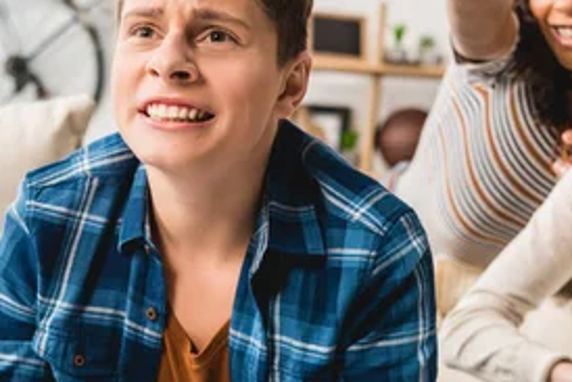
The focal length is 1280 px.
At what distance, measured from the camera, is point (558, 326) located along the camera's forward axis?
6.04ft

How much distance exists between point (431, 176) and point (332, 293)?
0.82m

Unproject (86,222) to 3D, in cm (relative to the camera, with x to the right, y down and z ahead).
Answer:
(-20, 3, 125)

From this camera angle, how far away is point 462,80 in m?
1.88

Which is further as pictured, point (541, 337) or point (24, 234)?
point (541, 337)

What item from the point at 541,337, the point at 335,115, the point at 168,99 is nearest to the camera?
the point at 168,99

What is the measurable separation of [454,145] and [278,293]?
0.77m

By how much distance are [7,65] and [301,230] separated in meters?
3.81

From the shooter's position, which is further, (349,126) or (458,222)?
(349,126)

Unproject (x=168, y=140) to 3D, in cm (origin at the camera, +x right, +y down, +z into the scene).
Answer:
(-11, -5, 116)

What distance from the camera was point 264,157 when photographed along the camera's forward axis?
4.19 ft

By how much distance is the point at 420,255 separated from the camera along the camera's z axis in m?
1.22

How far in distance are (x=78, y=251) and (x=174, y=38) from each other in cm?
24

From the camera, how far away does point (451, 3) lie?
164 centimetres

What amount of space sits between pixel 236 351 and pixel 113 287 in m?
0.14

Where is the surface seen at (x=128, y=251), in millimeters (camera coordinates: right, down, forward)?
(-155, 59, 1250)

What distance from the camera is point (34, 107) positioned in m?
2.09

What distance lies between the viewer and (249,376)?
1.21 meters

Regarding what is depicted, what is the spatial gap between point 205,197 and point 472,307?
0.48 meters

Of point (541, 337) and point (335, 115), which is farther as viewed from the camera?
point (335, 115)

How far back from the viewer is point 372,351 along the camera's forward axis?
1.19 metres

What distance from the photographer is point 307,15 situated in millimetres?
1283

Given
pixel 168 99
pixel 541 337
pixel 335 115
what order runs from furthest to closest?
pixel 335 115 → pixel 541 337 → pixel 168 99
